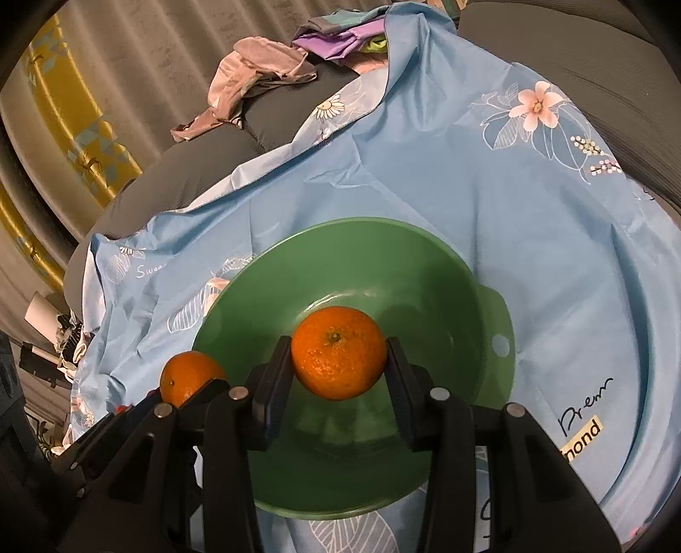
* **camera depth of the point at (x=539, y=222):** 228 millimetres
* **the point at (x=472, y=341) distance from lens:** 125 millimetres
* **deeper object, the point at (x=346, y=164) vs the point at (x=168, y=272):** the point at (x=168, y=272)
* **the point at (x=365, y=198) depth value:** 352 millimetres
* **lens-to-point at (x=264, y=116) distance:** 471 millimetres
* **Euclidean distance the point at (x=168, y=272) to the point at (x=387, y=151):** 495 millimetres
